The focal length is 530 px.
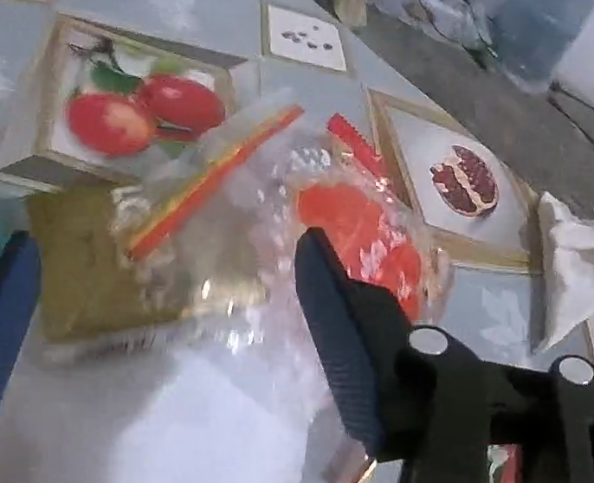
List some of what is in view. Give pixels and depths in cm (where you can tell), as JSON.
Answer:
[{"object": "blurred white wad", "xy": [203, 460], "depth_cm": 16.2}, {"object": "clear plastic bag", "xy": [229, 183]}, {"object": "red packet", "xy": [359, 230], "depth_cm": 20.4}, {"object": "tissue", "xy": [580, 260], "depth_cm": 32.0}]

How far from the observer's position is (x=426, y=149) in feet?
1.113

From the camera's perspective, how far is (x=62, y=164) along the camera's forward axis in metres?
0.235

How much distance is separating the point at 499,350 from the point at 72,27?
31.2cm

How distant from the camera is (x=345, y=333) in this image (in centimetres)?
9.4

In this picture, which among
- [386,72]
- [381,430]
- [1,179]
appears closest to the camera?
[381,430]

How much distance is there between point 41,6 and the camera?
0.279m

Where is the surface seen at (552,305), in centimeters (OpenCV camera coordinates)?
(15.7, 4.7, 30.0)

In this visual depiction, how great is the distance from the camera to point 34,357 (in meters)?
0.153

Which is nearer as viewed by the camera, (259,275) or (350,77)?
(259,275)

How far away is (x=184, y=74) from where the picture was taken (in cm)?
29.5

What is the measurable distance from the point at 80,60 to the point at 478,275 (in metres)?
0.261

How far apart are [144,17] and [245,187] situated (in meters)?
0.189

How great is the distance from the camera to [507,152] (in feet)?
3.984

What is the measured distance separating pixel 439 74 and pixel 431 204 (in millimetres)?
1078

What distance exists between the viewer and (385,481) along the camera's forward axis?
217mm

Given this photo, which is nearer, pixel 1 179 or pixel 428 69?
pixel 1 179

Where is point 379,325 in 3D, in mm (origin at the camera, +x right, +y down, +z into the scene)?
(15, 15, 91)
